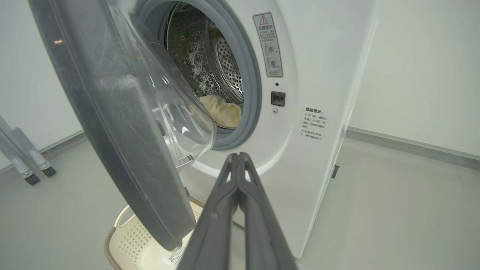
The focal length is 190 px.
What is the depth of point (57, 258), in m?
0.563
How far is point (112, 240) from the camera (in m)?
0.472
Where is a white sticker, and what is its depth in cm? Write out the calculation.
Pixel: (262, 19)
Edge pixels: (261, 14), (277, 76)
Apparent size = √((277 - 261)² + (76 - 14)²) = 64 px
Actual size ≈ 8.2 cm
Distance = focal length · actual size / apparent size = 190 · 8.2 / 64 = 24.3 cm
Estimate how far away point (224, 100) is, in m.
0.545
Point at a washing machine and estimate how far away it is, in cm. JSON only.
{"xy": [267, 55], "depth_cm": 26.1}
